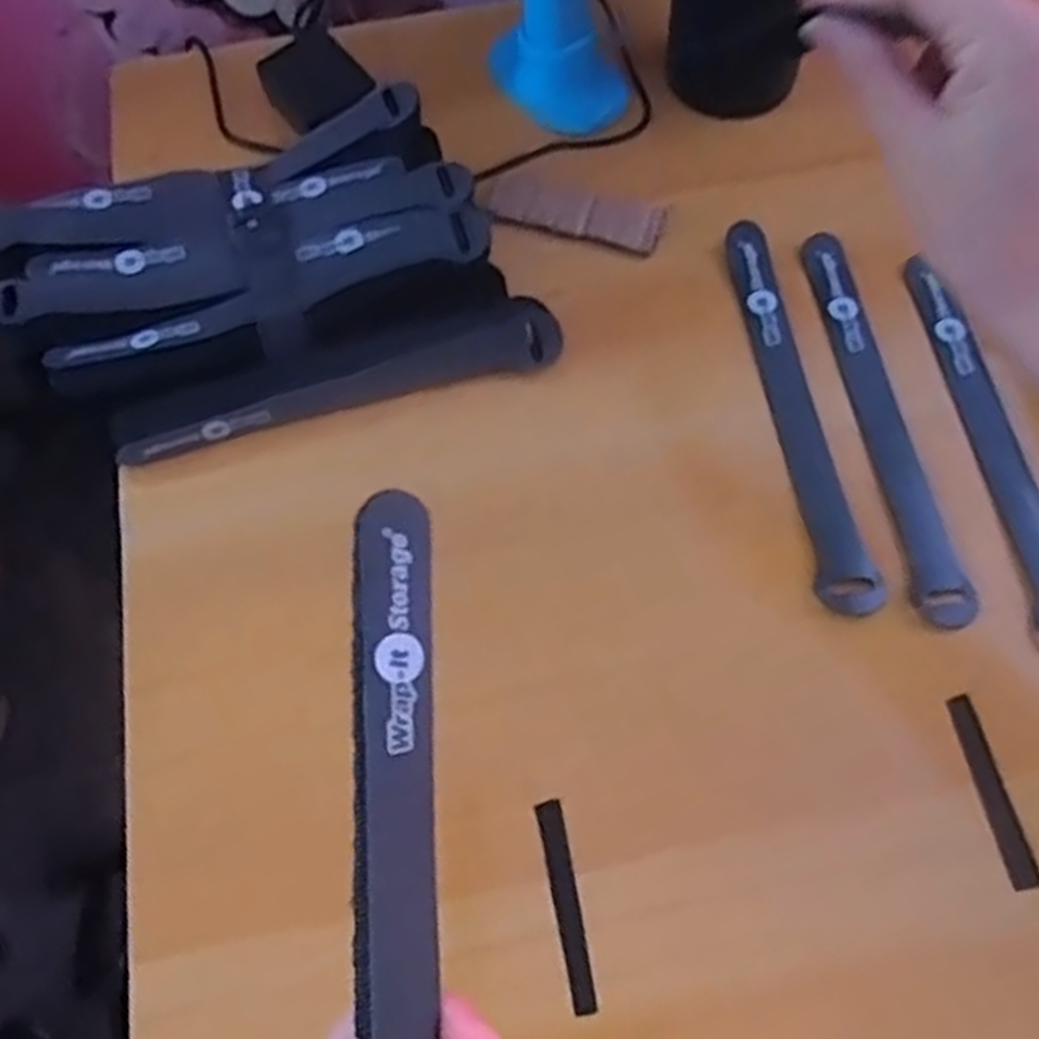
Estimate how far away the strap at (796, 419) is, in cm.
45.3
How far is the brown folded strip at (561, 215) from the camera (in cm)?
51.0
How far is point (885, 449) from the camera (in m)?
0.448
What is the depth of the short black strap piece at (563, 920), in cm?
37.4
